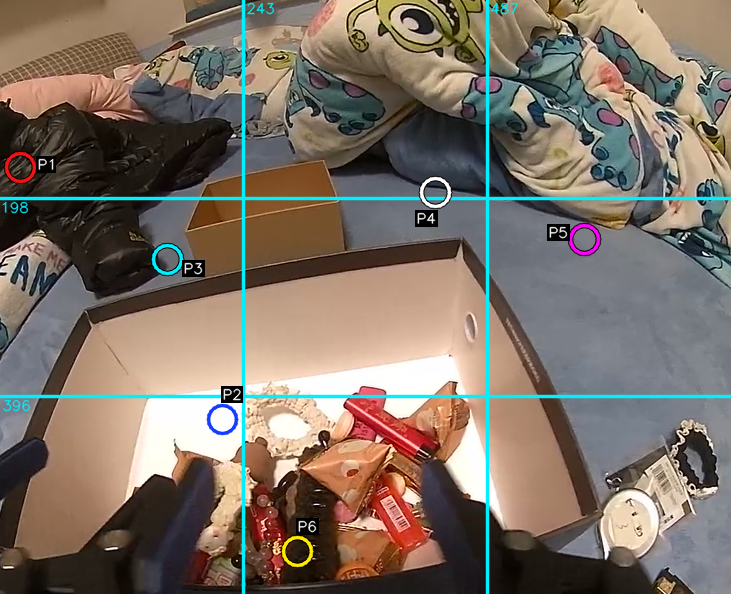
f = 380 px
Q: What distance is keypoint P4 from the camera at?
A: 63.9 centimetres
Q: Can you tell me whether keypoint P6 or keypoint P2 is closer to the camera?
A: keypoint P6
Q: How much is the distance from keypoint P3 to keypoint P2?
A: 34.8 centimetres
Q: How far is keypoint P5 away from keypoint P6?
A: 53.9 centimetres
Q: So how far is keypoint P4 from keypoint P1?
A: 75.5 centimetres
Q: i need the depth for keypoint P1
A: 45.8 centimetres
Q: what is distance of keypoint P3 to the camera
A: 54.2 centimetres
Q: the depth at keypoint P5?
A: 49.9 centimetres
